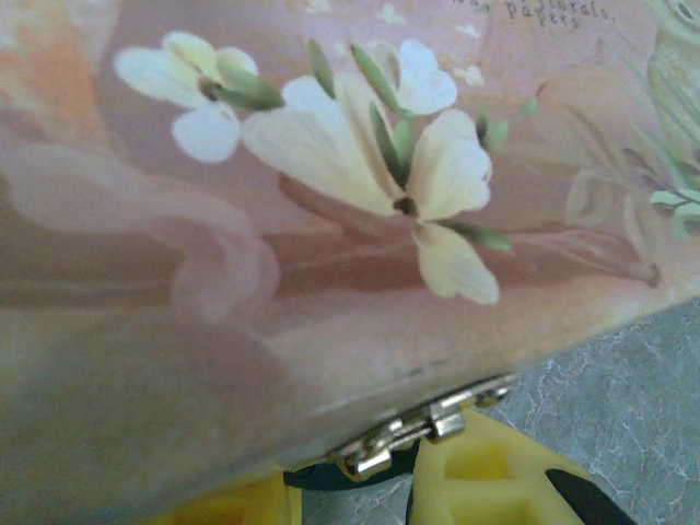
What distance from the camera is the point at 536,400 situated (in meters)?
0.148

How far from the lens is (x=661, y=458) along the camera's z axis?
163 mm

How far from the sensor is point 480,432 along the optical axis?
0.067 meters

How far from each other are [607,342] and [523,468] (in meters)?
0.141

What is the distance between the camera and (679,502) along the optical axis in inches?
6.27

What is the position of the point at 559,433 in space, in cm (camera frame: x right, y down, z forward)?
(7.4, 5.9, 14.7)

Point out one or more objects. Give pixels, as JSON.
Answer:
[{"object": "padlock", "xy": [375, 463]}, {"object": "pink picture-printed tin", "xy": [328, 218]}]

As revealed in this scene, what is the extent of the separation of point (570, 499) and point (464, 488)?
0.046ft

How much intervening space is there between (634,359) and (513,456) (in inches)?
5.95

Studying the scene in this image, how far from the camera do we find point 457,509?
0.054 m

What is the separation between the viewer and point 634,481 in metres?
0.153

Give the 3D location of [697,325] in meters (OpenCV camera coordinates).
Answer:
(0.172, 0.030, 0.208)

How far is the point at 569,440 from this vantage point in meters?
0.148

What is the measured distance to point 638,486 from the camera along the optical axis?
0.154m
